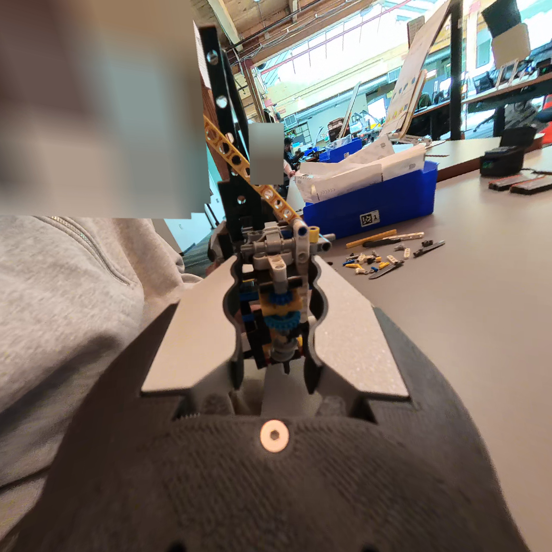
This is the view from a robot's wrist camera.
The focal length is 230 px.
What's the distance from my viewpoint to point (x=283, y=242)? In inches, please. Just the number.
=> 5.2
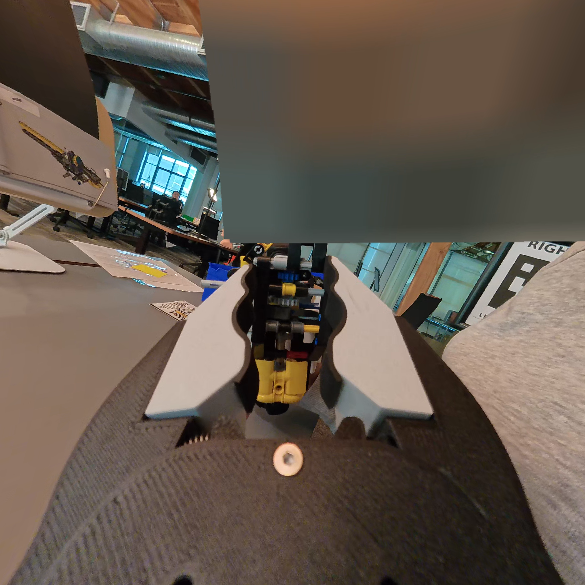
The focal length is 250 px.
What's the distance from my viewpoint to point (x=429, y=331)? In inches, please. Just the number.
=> 196.4
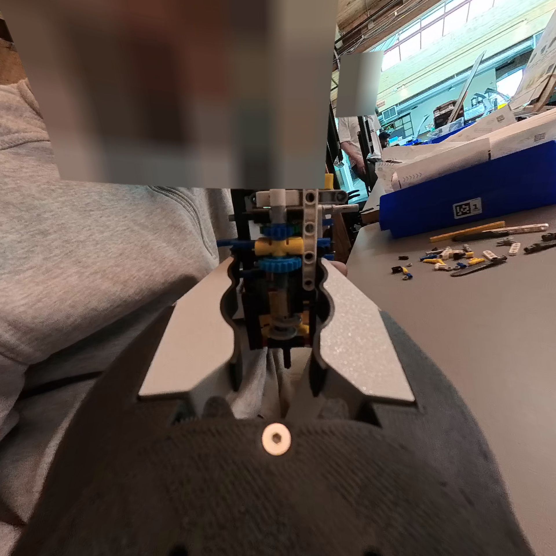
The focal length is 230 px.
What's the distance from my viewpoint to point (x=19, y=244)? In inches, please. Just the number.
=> 6.2
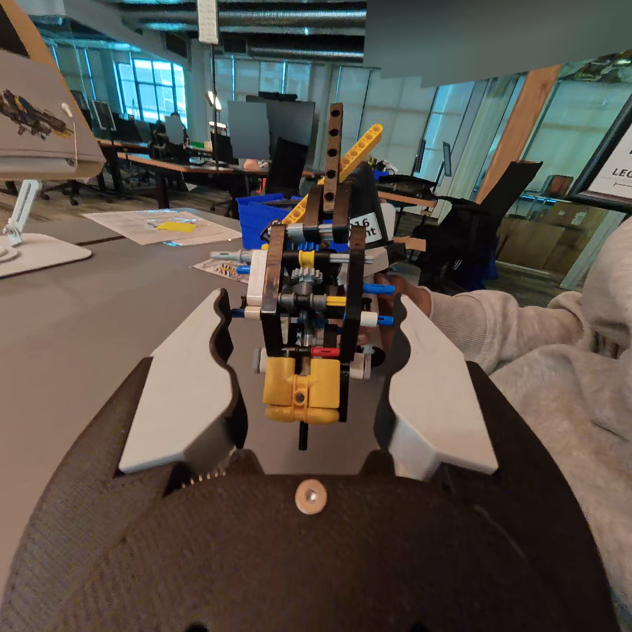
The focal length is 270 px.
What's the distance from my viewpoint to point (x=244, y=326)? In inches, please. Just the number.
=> 13.3
